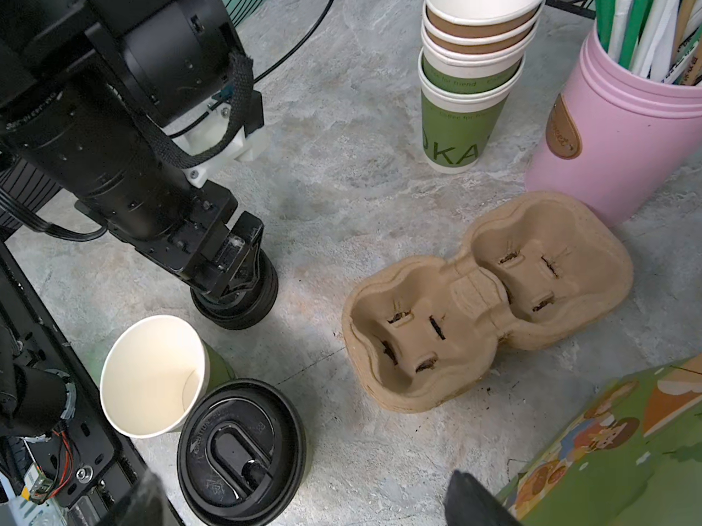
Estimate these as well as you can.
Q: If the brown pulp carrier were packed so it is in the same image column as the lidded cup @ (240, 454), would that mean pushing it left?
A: yes
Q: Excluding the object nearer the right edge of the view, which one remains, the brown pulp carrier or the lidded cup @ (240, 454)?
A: the lidded cup
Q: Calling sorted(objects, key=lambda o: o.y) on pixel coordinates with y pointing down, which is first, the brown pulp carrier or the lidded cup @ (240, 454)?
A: the brown pulp carrier
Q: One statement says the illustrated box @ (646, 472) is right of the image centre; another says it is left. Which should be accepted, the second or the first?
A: the first
